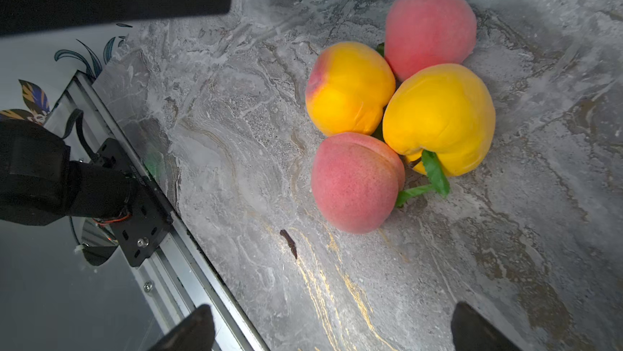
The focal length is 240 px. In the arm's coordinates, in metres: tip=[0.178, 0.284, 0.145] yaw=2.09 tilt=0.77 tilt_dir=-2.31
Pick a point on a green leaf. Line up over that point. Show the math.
Green leaf: pixel (429, 158)
Going straight down, the gripper lands at: (379, 280)
Gap right in the image ≈ 0.046 m
Gap up in the image ≈ 0.087 m
Image right, in the arm's axes = (cos(yaw), sin(yaw)) = (cos(2.09), sin(2.09)) = (-0.496, 0.868)
Image up, in the arm's axes = (-sin(yaw), cos(yaw)) = (-0.868, -0.496)
Move = gap right × image right + gap up × image up = 0.046 × (-0.496, 0.868) + 0.087 × (-0.868, -0.496) = (-0.098, -0.003) m
Target = tip + move = (0.178, 0.284) + (-0.098, -0.003) = (0.080, 0.281) m
Distance to move = √((-0.098)² + (-0.003)²) = 0.098 m
Lined up already (within 0.02 m)? 0.098 ≥ 0.02, so no
